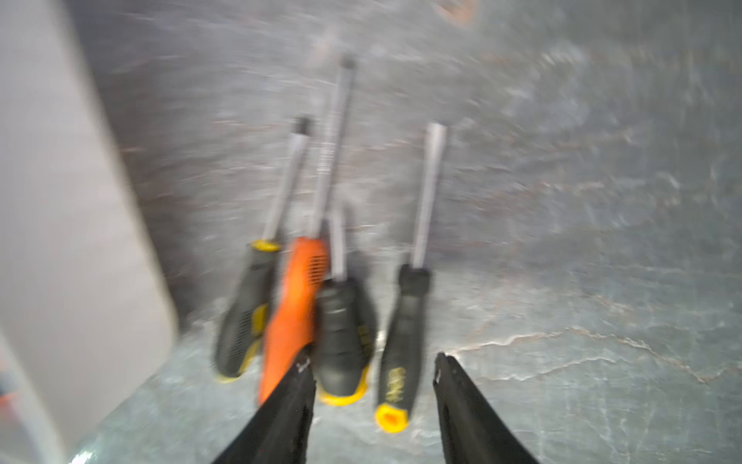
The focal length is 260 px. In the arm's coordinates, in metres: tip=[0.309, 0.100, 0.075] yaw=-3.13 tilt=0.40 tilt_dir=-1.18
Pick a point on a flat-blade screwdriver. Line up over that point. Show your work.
Flat-blade screwdriver: at (346, 332)
Going straight down, the gripper lands at: (388, 314)
Offset right in the picture: about -0.021 m
Offset up in the picture: about -0.008 m
Picture right, in the arm's axes = (cos(yaw), sin(yaw)) = (cos(-3.13), sin(-3.13)) = (-1.000, -0.012)
Picture up, in the arm's axes = (-sin(yaw), cos(yaw)) = (0.012, -1.000)
Move = offset right * picture right + offset up * picture up = -0.021 * (-1.000, -0.012) + (-0.008) * (0.012, -1.000) = (0.021, 0.008) m
Target = tip + move = (0.309, 0.100) + (0.021, 0.008) = (0.330, 0.108) m
Length of the move = sqrt(0.021^2 + 0.008^2) = 0.022 m
Lined up before the move (within 0.02 m)? 0.022 >= 0.02, so no
